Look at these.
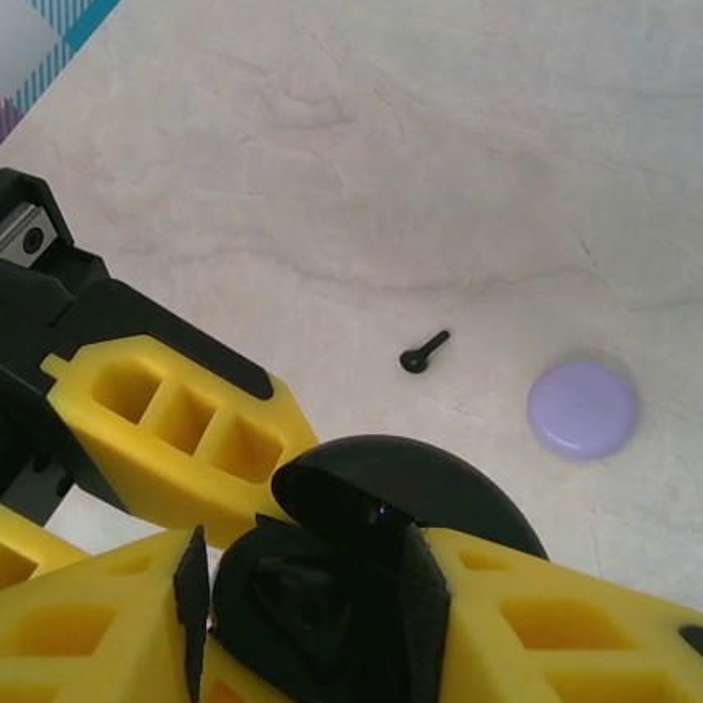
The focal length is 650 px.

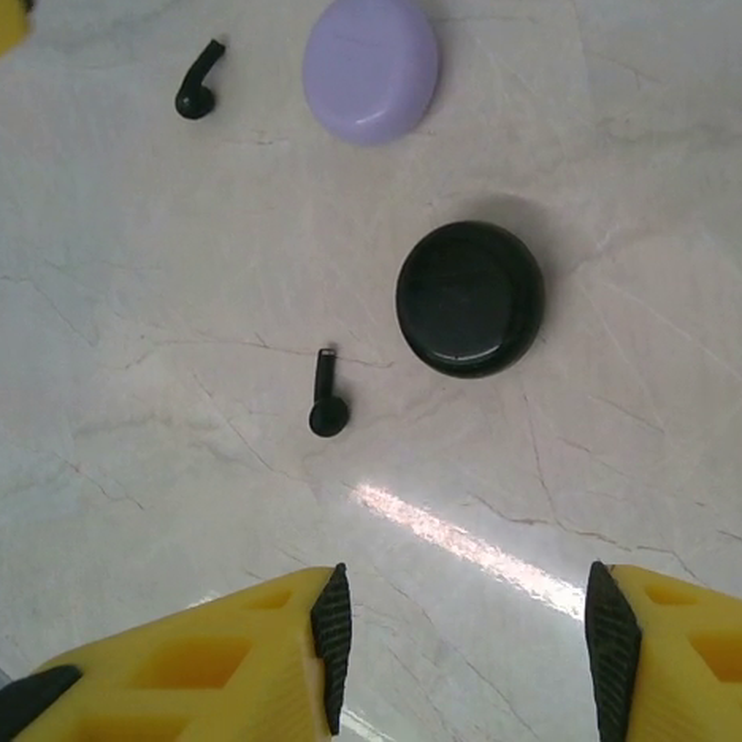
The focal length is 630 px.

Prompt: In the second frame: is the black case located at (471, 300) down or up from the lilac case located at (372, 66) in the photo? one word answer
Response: down

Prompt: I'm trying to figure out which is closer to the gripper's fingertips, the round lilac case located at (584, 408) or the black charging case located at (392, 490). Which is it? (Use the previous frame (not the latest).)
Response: black charging case

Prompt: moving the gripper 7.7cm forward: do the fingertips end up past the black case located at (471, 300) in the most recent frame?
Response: no

